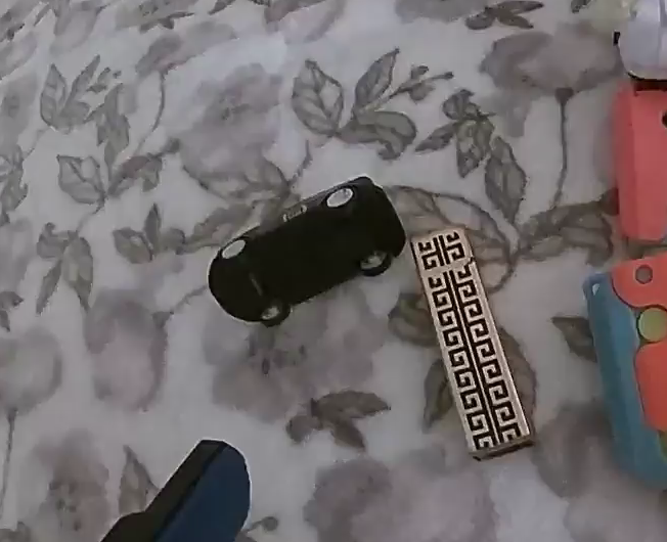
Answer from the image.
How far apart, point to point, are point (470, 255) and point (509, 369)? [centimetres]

Roughly 4.2 cm

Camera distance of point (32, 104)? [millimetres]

Roughly 397 mm

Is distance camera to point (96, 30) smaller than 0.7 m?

Yes

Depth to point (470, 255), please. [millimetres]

Roughly 214 mm

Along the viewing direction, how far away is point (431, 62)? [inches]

Roughly 10.9 in

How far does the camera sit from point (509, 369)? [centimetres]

Roughly 20.7 cm

